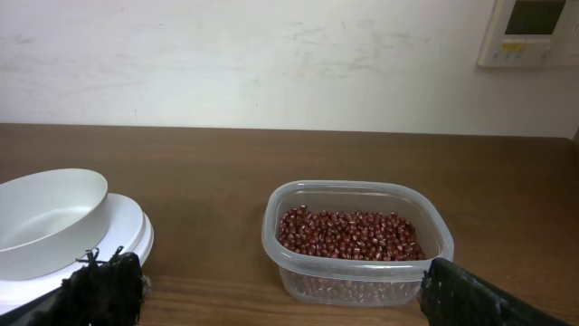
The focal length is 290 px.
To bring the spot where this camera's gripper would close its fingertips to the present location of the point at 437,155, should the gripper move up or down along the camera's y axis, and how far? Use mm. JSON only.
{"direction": "up", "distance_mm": 48}

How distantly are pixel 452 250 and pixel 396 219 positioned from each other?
2.76 inches

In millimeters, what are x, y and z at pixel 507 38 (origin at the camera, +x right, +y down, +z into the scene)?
(383, -216, 507)

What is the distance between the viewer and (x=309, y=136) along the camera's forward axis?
0.59 metres

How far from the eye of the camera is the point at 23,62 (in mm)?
582

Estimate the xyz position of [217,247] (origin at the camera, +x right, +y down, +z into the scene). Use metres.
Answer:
(-0.078, 0.096, 0.330)

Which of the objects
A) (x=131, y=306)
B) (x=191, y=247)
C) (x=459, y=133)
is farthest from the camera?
(x=459, y=133)

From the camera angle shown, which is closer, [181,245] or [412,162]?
[181,245]

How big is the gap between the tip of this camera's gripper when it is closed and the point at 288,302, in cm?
20.0

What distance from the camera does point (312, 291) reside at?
25.5 cm

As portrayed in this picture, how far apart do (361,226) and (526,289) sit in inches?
6.83

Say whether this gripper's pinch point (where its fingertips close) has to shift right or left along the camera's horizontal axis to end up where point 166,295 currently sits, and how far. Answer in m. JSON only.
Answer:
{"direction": "left", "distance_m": 0.113}

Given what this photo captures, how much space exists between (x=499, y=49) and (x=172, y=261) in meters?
0.62

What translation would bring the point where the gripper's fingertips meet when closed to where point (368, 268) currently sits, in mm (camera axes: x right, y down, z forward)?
(61, 44, 124)

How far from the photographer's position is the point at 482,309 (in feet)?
0.22

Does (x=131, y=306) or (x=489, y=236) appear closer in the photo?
(x=131, y=306)

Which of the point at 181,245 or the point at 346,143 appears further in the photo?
the point at 346,143

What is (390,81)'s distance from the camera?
563 mm

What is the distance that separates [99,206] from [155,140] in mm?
326

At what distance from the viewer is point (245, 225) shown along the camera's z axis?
1.186ft

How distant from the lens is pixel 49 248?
0.760 ft

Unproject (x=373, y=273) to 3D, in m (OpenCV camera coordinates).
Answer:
(0.064, 0.083, 0.219)

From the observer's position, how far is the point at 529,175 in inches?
18.44

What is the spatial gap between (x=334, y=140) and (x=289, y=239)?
0.34 metres

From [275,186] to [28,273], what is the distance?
28.4 centimetres

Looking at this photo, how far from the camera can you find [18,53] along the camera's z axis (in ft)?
1.88

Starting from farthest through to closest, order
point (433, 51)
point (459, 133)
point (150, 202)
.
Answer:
point (459, 133), point (433, 51), point (150, 202)
